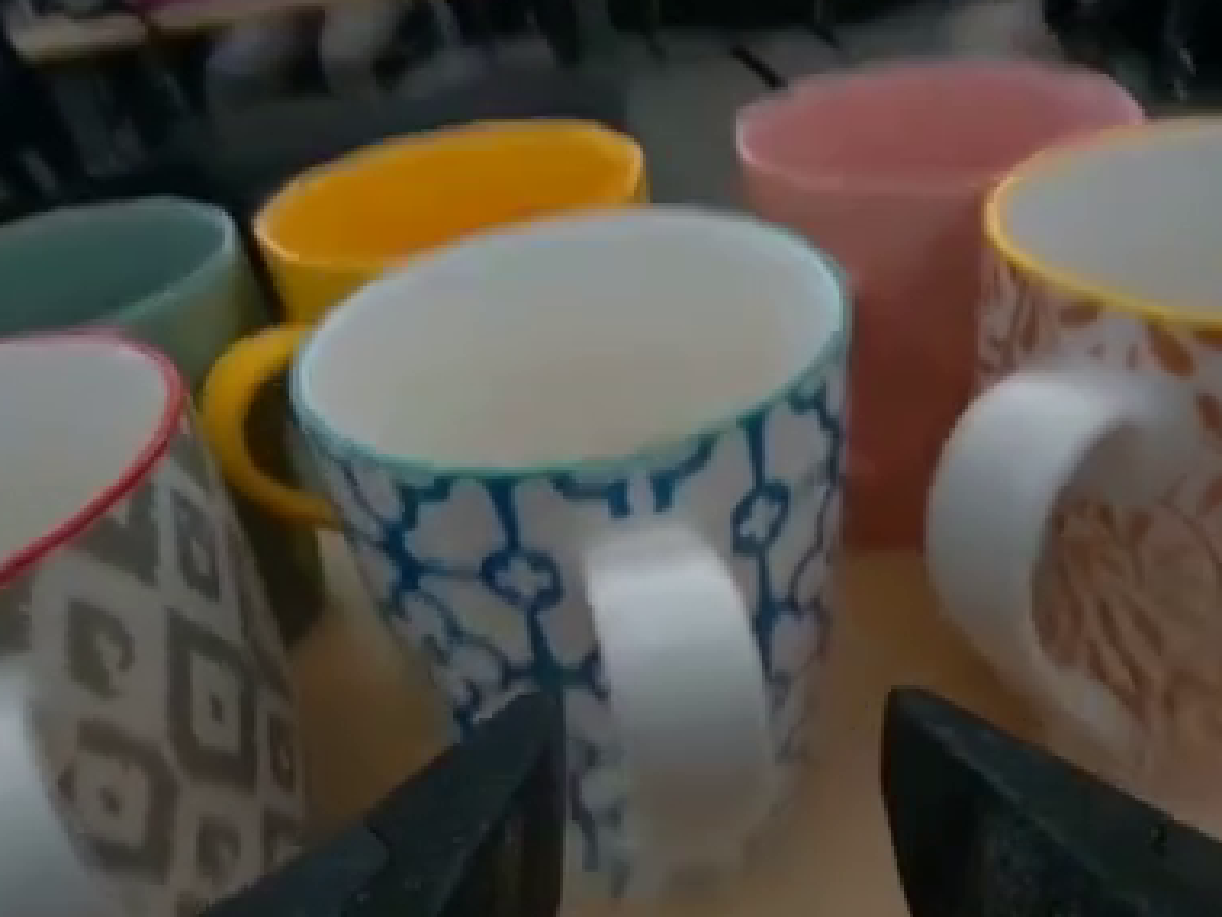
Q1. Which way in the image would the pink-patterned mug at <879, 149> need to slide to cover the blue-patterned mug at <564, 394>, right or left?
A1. left

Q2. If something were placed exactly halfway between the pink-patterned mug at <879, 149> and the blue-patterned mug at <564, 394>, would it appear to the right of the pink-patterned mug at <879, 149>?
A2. no

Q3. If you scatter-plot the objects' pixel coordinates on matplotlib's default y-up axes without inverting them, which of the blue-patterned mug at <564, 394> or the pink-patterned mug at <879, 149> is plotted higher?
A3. the blue-patterned mug

